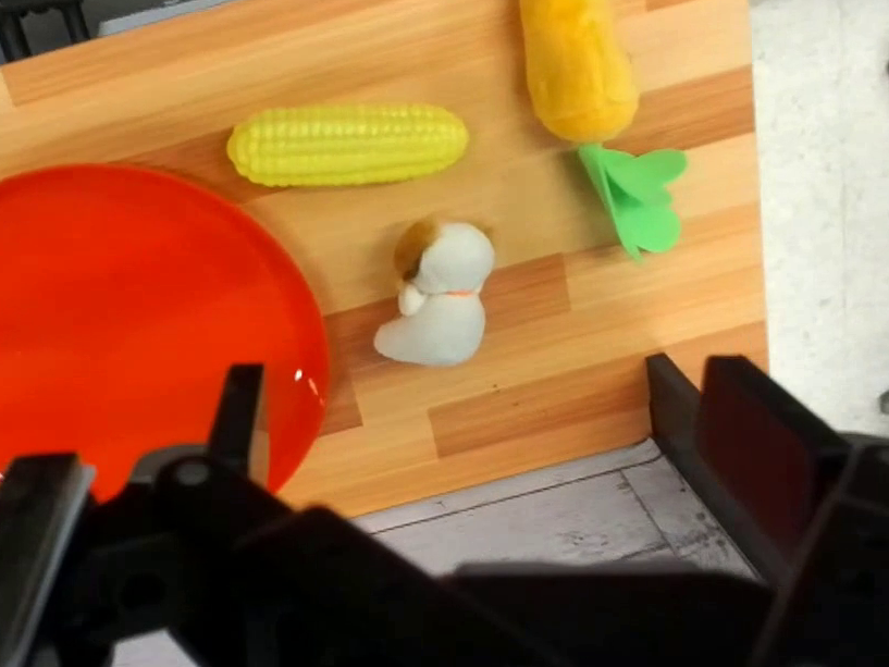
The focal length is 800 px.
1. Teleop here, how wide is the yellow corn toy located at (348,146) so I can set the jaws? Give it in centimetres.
~3.0 cm
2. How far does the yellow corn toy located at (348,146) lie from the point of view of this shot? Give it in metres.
~0.301 m
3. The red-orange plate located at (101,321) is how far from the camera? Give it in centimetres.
~34.9 cm
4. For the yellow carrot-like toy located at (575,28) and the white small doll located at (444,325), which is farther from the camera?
the white small doll
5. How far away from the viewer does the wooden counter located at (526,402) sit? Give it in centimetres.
~37.9 cm
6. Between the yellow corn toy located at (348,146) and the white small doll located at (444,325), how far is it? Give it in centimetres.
~8.4 cm
